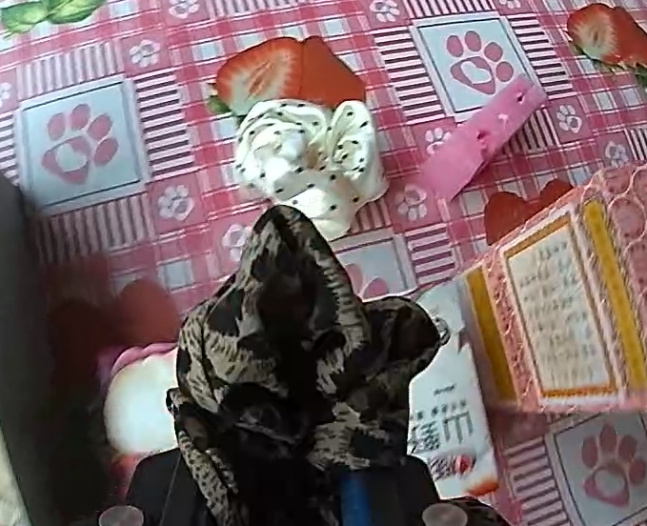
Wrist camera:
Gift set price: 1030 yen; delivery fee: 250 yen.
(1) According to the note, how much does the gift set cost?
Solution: The gift set costs 1030 yen.
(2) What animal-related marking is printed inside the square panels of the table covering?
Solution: Pink paw prints
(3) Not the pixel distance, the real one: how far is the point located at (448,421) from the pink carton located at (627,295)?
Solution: Around 9.2 centimeters.
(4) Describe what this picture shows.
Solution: A gripper holds a dark patterned piece of fabric above a pink decorated tablecloth with several small items lying on it.
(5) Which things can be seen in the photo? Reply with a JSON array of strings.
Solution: ["leopard-print scrunchie", "white dotted scrunchie", "pink strip", "pink and yellow box", "white package with printed text", "rounded white and pink object", "tablecloth", "gripper"]
